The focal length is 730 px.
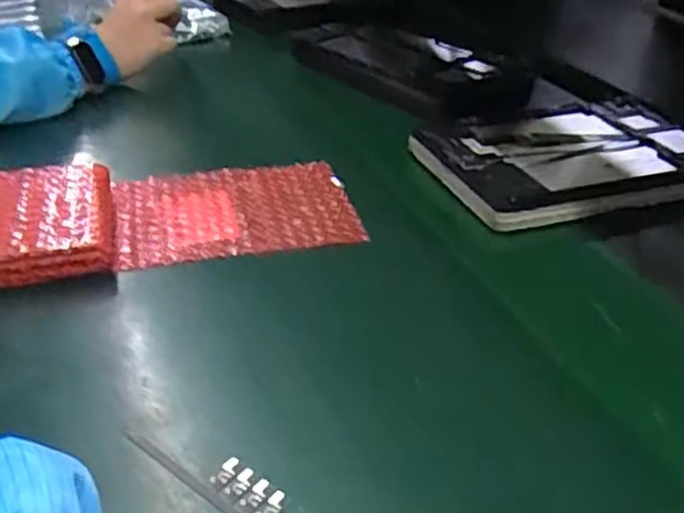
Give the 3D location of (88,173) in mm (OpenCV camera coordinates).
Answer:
(-191, -63, 546)

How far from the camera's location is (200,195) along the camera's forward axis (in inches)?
22.20

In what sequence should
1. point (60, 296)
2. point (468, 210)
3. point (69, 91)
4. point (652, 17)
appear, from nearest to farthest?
point (60, 296) < point (468, 210) < point (69, 91) < point (652, 17)

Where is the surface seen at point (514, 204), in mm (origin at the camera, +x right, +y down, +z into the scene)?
(132, -40, 568)

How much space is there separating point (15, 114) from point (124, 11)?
248 millimetres

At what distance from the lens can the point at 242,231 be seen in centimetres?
52.3

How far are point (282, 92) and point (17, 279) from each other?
48.1cm

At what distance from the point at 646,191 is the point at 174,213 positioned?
0.374m

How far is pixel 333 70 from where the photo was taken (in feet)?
2.761

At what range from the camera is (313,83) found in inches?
34.10

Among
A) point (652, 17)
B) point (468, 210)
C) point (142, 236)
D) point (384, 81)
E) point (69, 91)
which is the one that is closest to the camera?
point (142, 236)

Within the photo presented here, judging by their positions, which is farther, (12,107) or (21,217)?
(12,107)

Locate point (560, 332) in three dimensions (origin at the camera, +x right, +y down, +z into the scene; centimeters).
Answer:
(13.6, 4.8, 46.3)

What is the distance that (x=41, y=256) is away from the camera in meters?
0.466

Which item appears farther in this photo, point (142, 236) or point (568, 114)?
point (568, 114)

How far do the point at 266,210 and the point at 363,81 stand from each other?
0.315m

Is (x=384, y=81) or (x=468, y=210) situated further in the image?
(x=384, y=81)

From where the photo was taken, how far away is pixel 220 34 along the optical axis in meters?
0.930

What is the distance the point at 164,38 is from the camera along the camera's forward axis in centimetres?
77.3

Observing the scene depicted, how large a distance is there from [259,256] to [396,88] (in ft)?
1.188

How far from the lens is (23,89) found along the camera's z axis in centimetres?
65.7

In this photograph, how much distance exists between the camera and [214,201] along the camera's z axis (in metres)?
0.555

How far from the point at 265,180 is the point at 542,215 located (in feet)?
0.719
